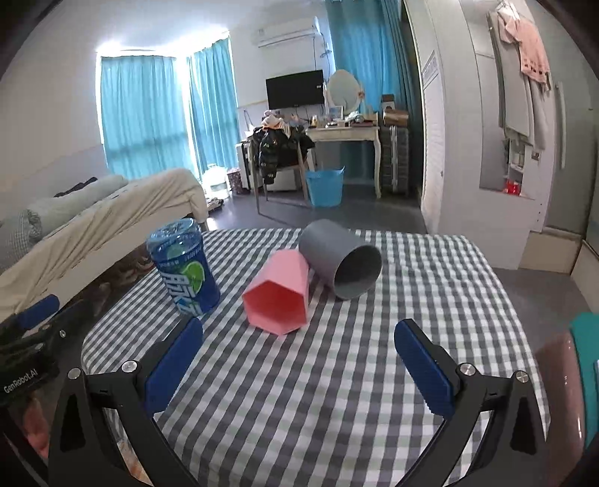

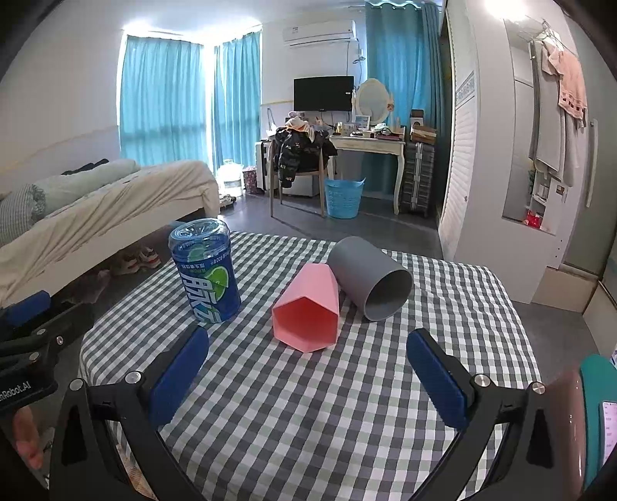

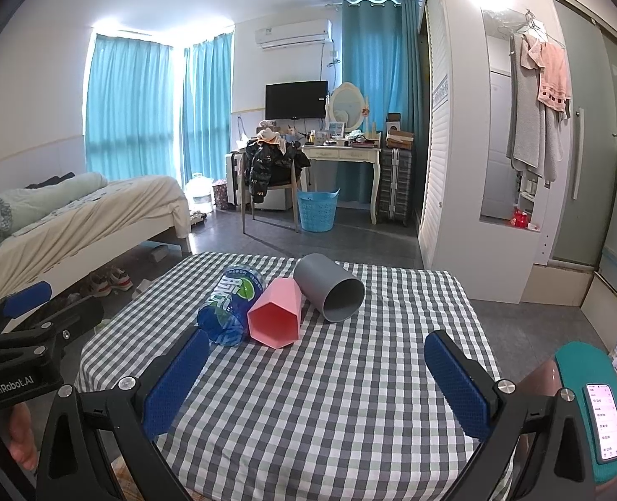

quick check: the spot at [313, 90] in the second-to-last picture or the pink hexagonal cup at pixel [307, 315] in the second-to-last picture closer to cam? The pink hexagonal cup at pixel [307, 315] in the second-to-last picture.
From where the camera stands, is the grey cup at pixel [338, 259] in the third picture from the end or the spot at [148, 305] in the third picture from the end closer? The grey cup at pixel [338, 259] in the third picture from the end.
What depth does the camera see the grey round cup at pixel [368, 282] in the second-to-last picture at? Roughly 244 millimetres.
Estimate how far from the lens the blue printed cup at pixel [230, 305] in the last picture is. Roughly 296 millimetres.
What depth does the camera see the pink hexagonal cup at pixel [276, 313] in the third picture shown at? Roughly 299 millimetres.
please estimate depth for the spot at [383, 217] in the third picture Roughly 2404 millimetres.
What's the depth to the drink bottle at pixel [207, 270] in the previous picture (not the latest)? Roughly 230 millimetres.
